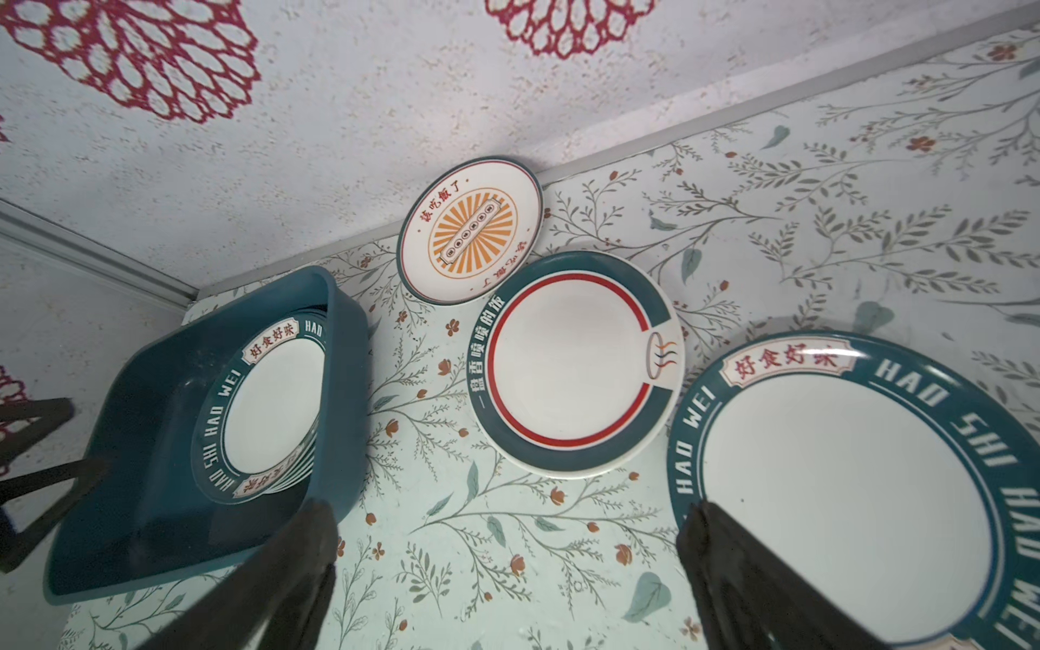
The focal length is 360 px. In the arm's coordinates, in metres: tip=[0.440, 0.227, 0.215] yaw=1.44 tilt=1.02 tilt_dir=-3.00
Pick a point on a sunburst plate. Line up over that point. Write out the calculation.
Sunburst plate: pixel (470, 230)
Spot straight below the gripper: (628, 523)
Offset right in the image ≈ -0.129 m
Offset up in the image ≈ 0.273 m
Image right, in the arm's axes = (cos(yaw), sin(yaw)) = (cos(1.44), sin(1.44)) = (0.130, 0.991)
Image up, in the arm's axes = (-sin(yaw), cos(yaw)) = (-0.991, 0.130)
Move = offset right · image right + offset up · image up = -0.129 · (0.130, 0.991) + 0.273 · (-0.991, 0.130) = (-0.287, -0.092) m
Target = tip + move = (0.440, 0.227) + (-0.287, -0.092) = (0.153, 0.135) m
Distance to move = √((-0.287)² + (-0.092)²) = 0.301 m
Already lined up (within 0.02 m)? 0.301 ≥ 0.02, so no
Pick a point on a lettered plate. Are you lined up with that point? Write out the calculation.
Lettered plate: pixel (844, 478)
Spot straight below the gripper: (628, 523)
Offset right in the image ≈ 0.129 m
Offset up in the image ≈ 0.020 m
Image right, in the arm's axes = (cos(yaw), sin(yaw)) = (cos(1.44), sin(1.44)) = (0.130, 0.991)
Image up, in the arm's axes = (-sin(yaw), cos(yaw)) = (-0.991, 0.130)
Move = offset right · image right + offset up · image up = 0.129 · (0.130, 0.991) + 0.020 · (-0.991, 0.130) = (-0.003, 0.130) m
Target = tip + move = (0.440, 0.227) + (-0.003, 0.130) = (0.437, 0.357) m
Distance to move = √((-0.003)² + 0.130²) = 0.130 m
Lined up (within 0.02 m)? 0.130 ≥ 0.02, so no
